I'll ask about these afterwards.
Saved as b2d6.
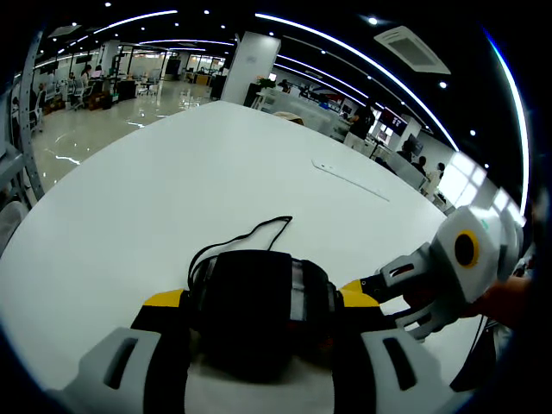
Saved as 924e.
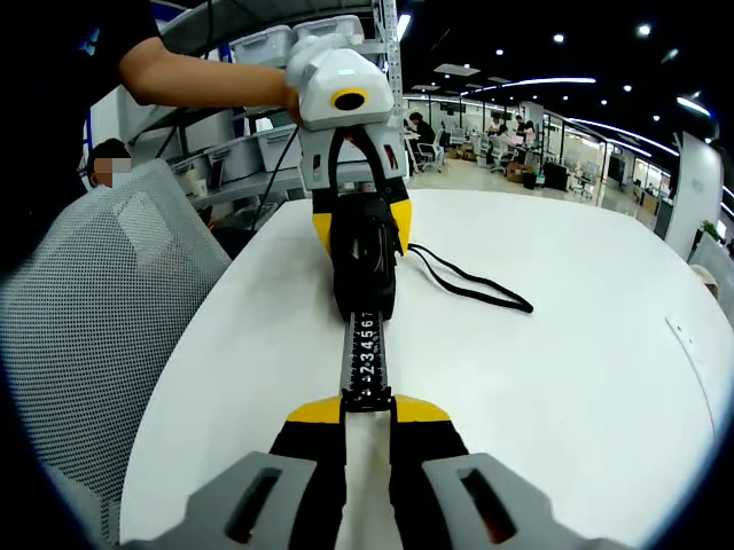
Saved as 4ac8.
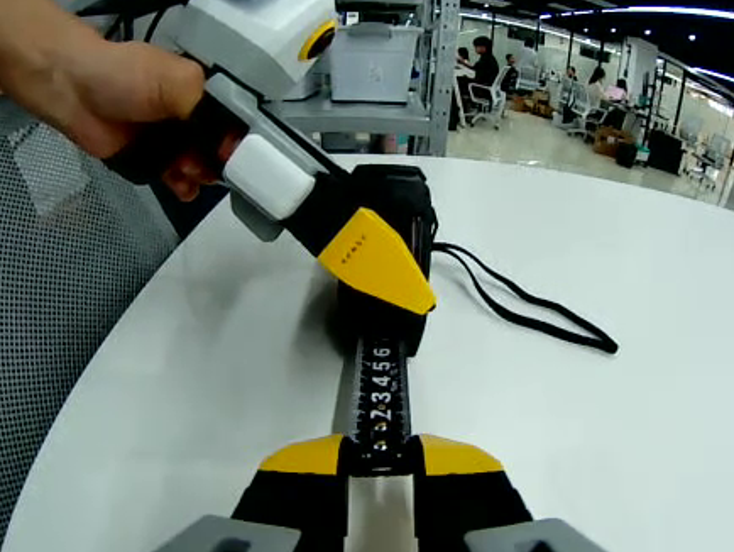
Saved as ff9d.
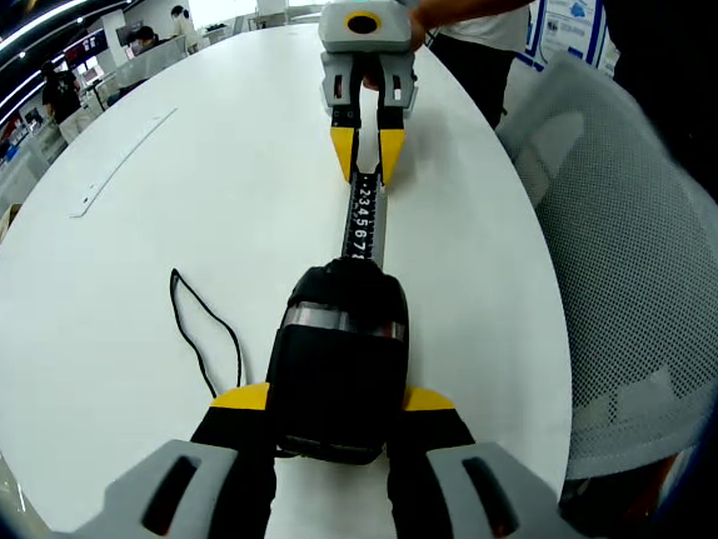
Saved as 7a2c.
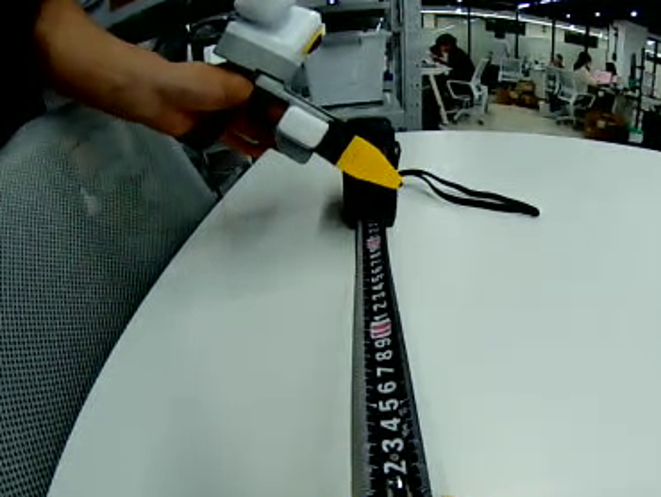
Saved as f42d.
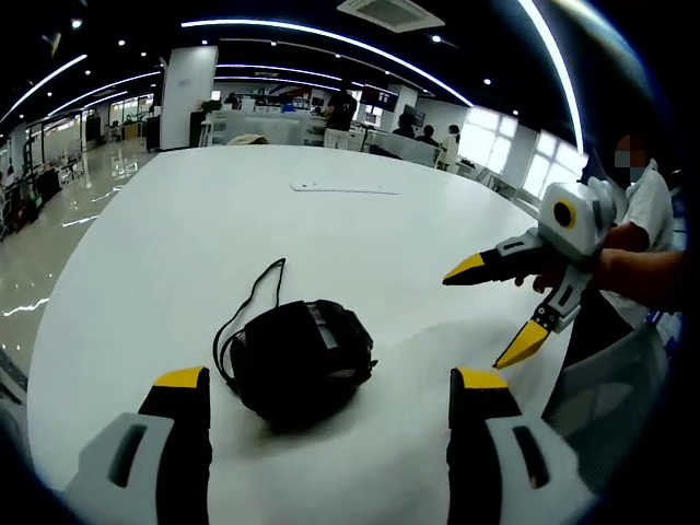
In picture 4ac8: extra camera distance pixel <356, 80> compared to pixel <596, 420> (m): 0.84
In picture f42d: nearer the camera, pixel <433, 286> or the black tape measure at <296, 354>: black tape measure at <296, 354>
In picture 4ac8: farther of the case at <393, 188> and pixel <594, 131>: pixel <594, 131>
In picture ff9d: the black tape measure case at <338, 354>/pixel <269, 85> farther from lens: pixel <269, 85>
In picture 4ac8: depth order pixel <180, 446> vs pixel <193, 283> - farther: pixel <193, 283>
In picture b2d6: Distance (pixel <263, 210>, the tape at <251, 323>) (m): 0.19
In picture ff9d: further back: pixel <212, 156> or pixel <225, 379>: pixel <212, 156>
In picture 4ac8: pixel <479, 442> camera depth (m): 0.14
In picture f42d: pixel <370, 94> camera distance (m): 2.95
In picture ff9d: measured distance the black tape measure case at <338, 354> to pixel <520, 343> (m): 0.15
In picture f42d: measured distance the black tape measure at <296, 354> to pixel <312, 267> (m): 0.18
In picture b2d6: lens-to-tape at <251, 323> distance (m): 0.07
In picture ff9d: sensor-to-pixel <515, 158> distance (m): 0.35
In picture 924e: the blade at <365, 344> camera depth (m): 0.15
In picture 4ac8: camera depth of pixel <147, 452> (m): 0.13
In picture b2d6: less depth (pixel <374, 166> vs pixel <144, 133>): pixel <144, 133>
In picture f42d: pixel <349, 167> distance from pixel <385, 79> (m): 6.52
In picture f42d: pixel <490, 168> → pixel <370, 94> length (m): 3.95
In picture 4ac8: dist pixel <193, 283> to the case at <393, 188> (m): 0.16
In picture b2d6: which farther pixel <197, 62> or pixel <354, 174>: pixel <197, 62>
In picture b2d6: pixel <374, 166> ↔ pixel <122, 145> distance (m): 1.12
